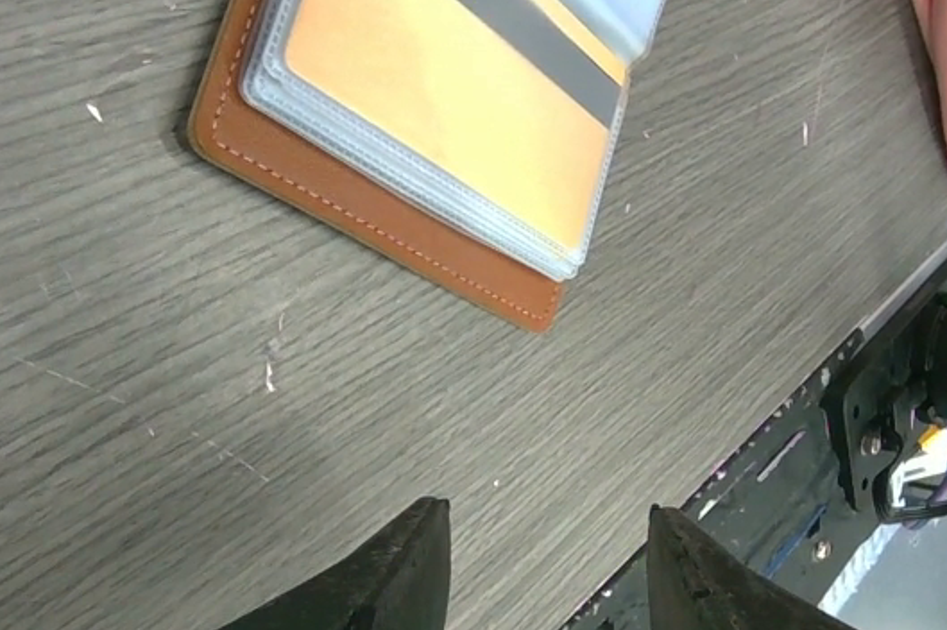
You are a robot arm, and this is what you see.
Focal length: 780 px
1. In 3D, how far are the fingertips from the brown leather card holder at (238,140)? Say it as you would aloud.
Nine centimetres
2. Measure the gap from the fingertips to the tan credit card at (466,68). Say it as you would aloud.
Ten centimetres
